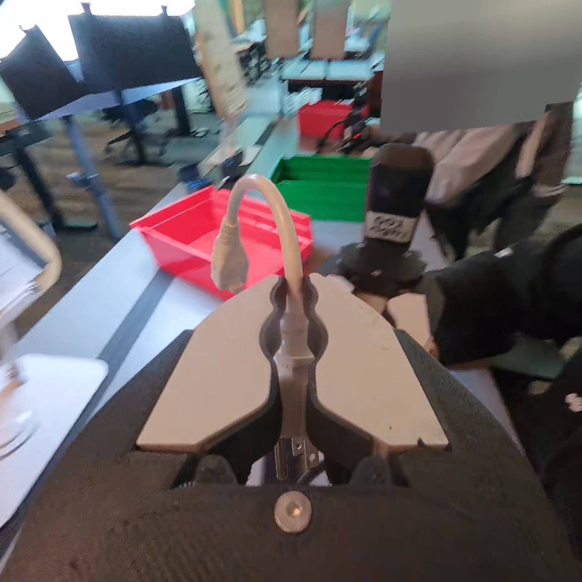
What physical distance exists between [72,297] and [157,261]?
0.553 ft

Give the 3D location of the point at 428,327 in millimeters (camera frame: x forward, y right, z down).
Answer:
(205, 91, 25)

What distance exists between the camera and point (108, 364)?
0.483 metres

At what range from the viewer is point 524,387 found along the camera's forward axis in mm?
528

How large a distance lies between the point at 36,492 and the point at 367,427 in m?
0.462

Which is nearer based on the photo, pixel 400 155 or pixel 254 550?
pixel 254 550

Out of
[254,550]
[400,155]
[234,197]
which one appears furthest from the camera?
[400,155]

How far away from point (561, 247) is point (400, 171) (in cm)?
33.9

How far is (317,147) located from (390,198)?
3.850ft

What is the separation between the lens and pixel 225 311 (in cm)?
10.3

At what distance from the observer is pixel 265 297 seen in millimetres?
111

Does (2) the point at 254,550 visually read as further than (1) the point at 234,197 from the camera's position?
No

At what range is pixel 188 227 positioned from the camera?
725mm

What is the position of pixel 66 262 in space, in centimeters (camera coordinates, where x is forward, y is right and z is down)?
(198.4, -142.0, -17.3)

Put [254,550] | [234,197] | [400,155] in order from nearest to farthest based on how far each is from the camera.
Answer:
[254,550] < [234,197] < [400,155]

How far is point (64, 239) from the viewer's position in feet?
7.161

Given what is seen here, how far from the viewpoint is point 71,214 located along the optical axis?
8.057 feet

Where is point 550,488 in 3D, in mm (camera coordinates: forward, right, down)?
(335, 288, 220)

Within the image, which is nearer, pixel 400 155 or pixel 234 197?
pixel 234 197

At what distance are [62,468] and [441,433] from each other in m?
0.076

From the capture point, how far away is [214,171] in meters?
1.115

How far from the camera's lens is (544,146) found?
34.87 inches

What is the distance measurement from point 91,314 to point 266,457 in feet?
1.385
